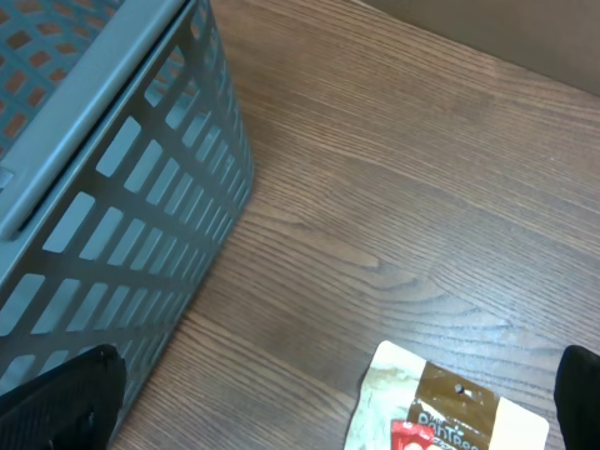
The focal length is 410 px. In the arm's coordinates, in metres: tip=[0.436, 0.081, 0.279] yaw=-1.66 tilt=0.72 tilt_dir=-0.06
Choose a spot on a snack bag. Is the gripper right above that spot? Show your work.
Snack bag: pixel (415, 394)
Spot straight below the gripper: (340, 346)
Gap right in the picture ≈ 0.065 m
Gap up in the picture ≈ -0.039 m
Picture right, in the arm's axes = (cos(yaw), sin(yaw)) = (cos(-1.66), sin(-1.66)) = (-0.089, -0.996)
Picture up, in the arm's axes = (-sin(yaw), cos(yaw)) = (0.996, -0.089)
Move = gap right × picture right + gap up × picture up = 0.065 × (-0.089, -0.996) + (-0.039) × (0.996, -0.089) = (-0.045, -0.061) m
Target = tip + move = (0.436, 0.081) + (-0.045, -0.061) = (0.391, 0.020) m
Length of the move = √((-0.045)² + (-0.061)²) = 0.076 m
Lined up (within 0.02 m)? 0.076 ≥ 0.02, so no
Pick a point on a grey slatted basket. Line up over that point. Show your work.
Grey slatted basket: pixel (88, 231)
Spot straight below the gripper: (340, 346)
Gap right in the picture ≈ -0.108 m
Gap up in the picture ≈ 0.050 m
Picture right, in the arm's axes = (cos(yaw), sin(yaw)) = (cos(-1.66), sin(-1.66)) = (-0.089, -0.996)
Picture up, in the arm's axes = (-sin(yaw), cos(yaw)) = (0.996, -0.089)
Move = gap right × picture right + gap up × picture up = -0.108 × (-0.089, -0.996) + 0.050 × (0.996, -0.089) = (0.059, 0.103) m
Target = tip + move = (0.436, 0.081) + (0.059, 0.103) = (0.495, 0.184) m
Length of the move = √(0.059² + 0.103²) = 0.119 m
Lined up to begin with (within 0.02 m)? 0.119 ≥ 0.02, so no
